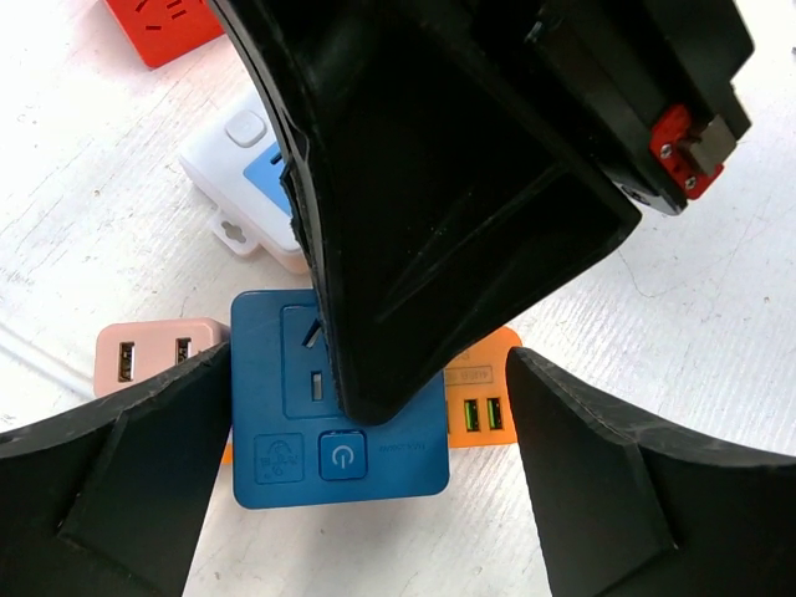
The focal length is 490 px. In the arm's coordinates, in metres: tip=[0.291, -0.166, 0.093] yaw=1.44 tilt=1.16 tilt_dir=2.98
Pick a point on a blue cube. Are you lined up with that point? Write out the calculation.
Blue cube: pixel (398, 467)
Where the gripper would land if it went straight down: (371, 358)
Offset right in the picture ≈ 0.008 m
Offset up in the picture ≈ -0.031 m
Picture right, in the arm's axes = (cos(yaw), sin(yaw)) = (cos(1.44), sin(1.44)) = (0.130, 0.991)
Picture up, in the arm's axes = (-sin(yaw), cos(yaw)) = (-0.991, 0.130)
Move = offset right × picture right + offset up × picture up = 0.008 × (0.130, 0.991) + (-0.031) × (-0.991, 0.130) = (0.032, 0.004) m
New position = tip + move = (0.291, -0.166) + (0.032, 0.004) = (0.323, -0.162) m
Distance to move = √(0.032² + 0.004²) = 0.032 m
Lined up (within 0.02 m)? 0.032 ≥ 0.02, so no
